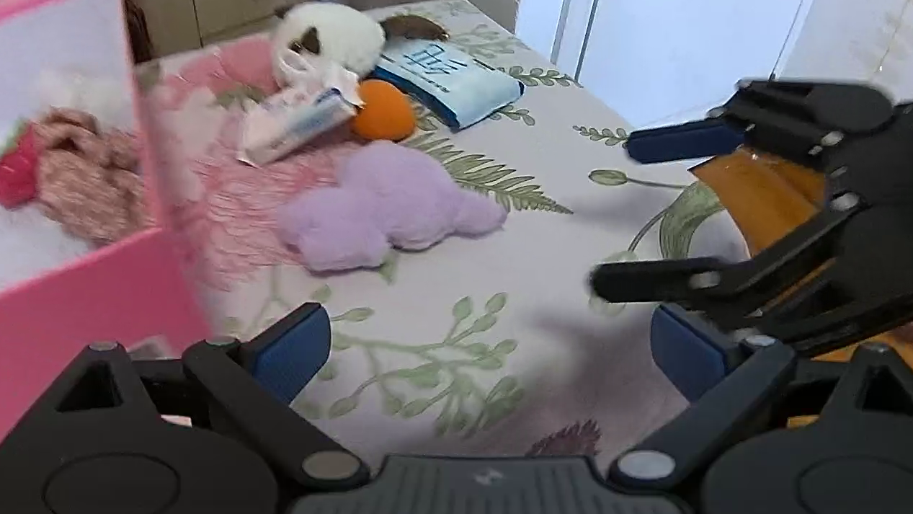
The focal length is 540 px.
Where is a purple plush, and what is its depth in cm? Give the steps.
Location: (396, 196)
Edges: (279, 233), (453, 180)
Apparent span = √((453 − 279)² + (233 − 180)²) = 182 px
Actual span ≈ 10.3 cm
Distance = focal length × actual span ÷ apparent span = 540 × 10.3 ÷ 182 = 30.6 cm
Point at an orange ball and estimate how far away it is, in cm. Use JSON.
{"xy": [388, 114], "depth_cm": 35.1}
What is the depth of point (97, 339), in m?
0.16
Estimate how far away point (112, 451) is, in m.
0.05
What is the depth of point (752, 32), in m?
1.14
